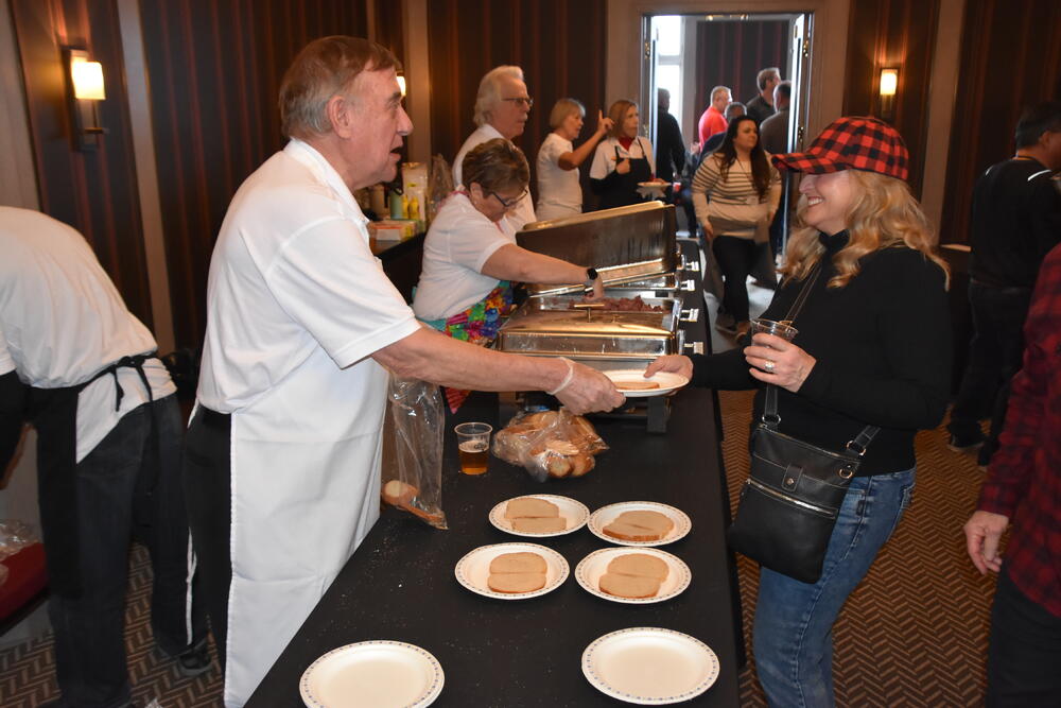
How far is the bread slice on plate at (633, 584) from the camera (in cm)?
132.4
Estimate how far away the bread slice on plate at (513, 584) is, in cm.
134.0
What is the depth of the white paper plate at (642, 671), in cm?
113.5
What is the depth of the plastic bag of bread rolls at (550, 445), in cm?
181.5
